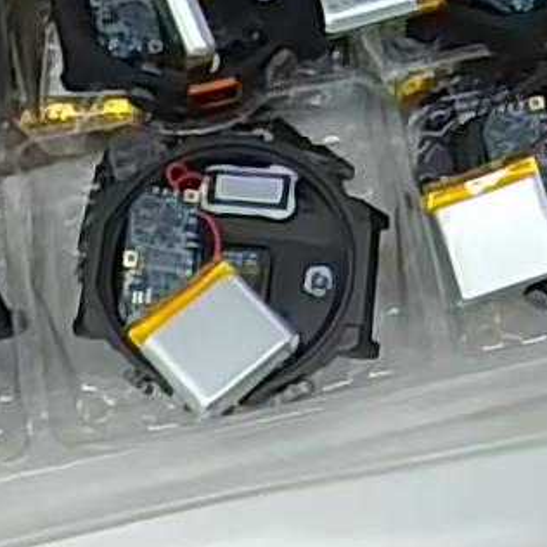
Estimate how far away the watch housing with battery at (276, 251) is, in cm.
19.3
